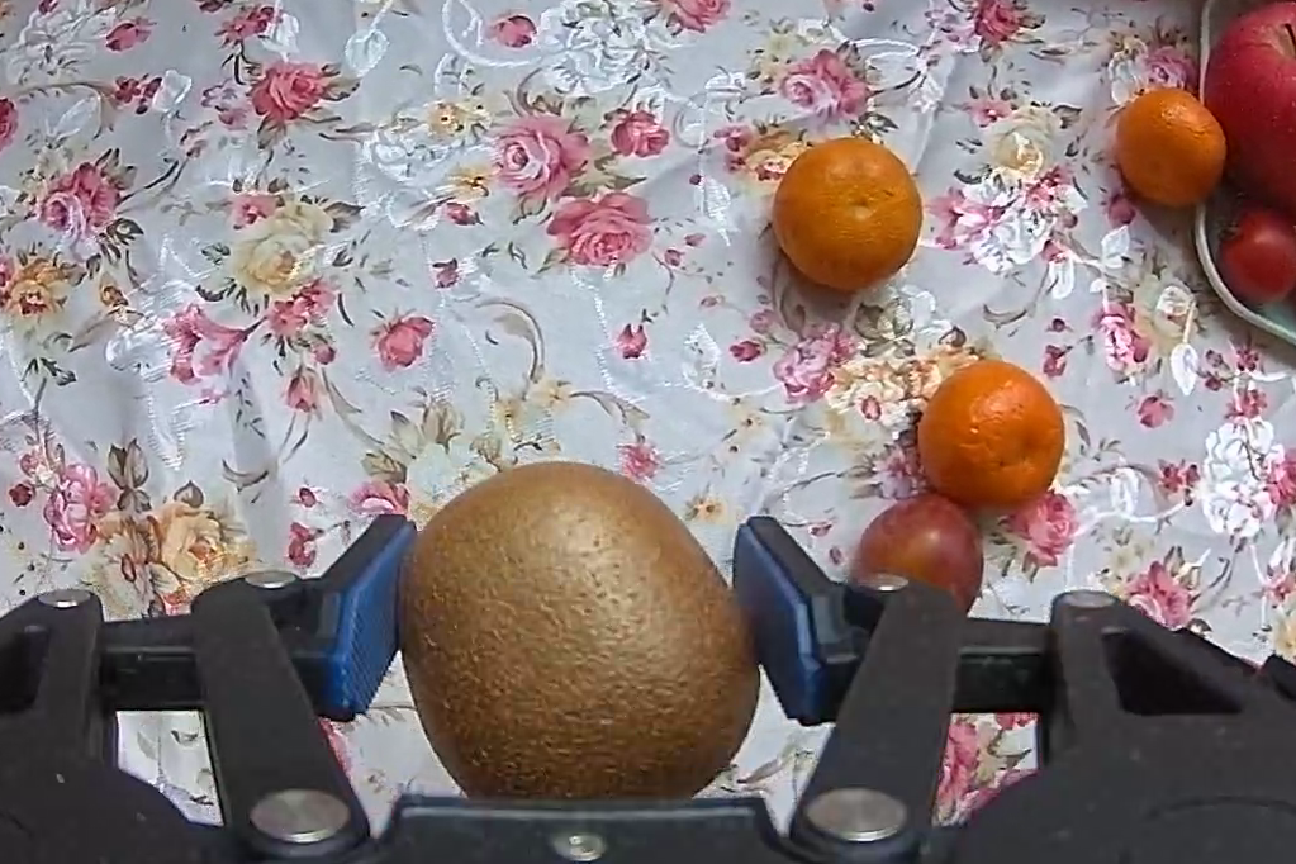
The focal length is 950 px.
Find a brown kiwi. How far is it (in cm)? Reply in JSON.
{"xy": [578, 632], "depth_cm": 11.2}
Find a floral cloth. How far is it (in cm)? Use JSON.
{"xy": [322, 100], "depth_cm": 28.5}
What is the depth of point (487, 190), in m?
0.281
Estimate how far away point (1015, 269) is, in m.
0.284
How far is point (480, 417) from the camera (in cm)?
26.3
